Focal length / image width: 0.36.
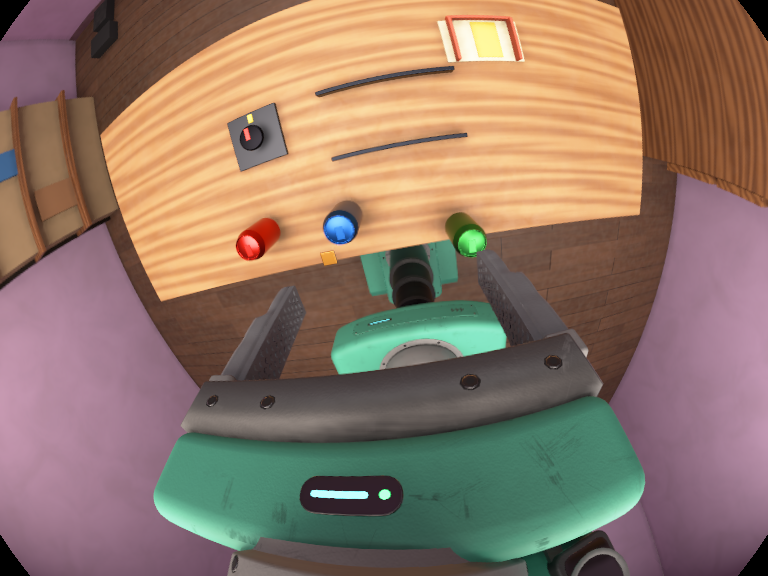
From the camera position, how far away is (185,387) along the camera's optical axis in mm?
1991

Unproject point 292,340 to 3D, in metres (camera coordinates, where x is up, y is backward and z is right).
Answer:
(-0.028, -0.138, -0.048)

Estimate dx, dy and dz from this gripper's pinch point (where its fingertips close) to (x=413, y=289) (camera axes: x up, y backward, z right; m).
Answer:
(-0.007, -0.664, 0.087)

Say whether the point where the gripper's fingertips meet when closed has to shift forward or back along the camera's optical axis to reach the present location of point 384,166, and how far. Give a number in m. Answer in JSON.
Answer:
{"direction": "forward", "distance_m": 0.365}

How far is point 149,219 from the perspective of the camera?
1.850ft

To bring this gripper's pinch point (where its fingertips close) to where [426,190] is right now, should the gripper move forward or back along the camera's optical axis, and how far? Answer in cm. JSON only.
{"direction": "forward", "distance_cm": 38.8}

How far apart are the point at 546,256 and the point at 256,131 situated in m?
1.57

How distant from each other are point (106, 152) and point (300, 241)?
2.387 feet

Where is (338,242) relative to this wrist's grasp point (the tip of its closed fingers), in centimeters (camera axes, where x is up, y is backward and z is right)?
(7.9, -33.2, -8.3)

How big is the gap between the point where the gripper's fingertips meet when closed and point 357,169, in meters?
0.44

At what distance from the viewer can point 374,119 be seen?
470 millimetres

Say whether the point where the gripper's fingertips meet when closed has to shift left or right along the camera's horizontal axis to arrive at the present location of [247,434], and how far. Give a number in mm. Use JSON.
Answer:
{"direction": "left", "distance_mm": 34}

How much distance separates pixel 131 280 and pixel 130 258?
219 millimetres

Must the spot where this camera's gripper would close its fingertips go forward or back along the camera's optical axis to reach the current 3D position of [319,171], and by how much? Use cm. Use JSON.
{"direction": "forward", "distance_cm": 37.1}

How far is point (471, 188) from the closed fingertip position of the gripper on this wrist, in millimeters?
471

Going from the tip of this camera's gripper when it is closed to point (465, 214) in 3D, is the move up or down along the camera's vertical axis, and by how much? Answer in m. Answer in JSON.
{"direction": "up", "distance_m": 0.149}

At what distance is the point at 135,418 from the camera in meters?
1.34

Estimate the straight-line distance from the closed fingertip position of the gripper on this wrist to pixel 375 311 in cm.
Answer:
149.5

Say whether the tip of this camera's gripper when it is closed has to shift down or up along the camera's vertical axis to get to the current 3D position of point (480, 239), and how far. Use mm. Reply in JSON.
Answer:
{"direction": "up", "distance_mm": 86}

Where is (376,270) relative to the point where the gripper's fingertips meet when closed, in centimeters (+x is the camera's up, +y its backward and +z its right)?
(8.4, -120.6, -3.8)
